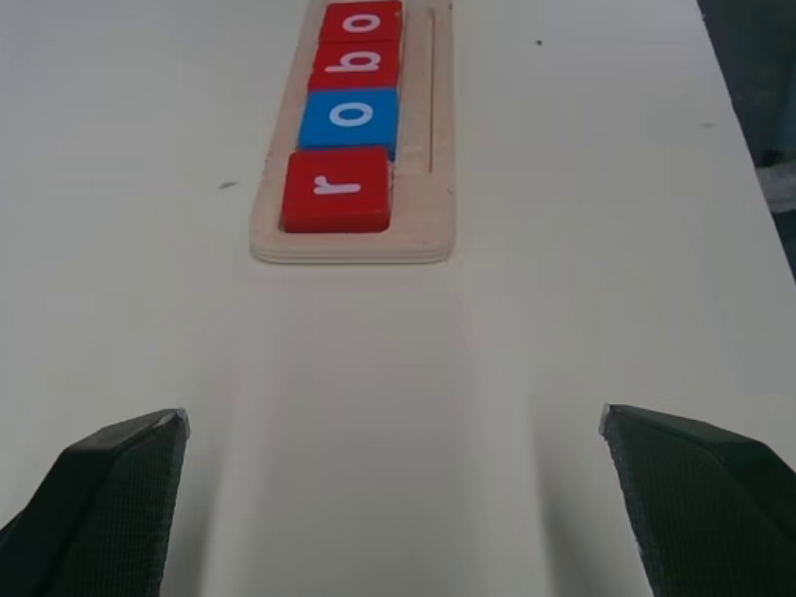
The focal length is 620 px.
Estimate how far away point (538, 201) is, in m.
0.186
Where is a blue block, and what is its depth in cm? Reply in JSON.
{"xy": [339, 118], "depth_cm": 19.3}
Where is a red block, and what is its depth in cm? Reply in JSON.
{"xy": [336, 193], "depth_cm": 17.3}
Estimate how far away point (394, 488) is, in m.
0.140
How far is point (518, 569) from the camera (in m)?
0.127
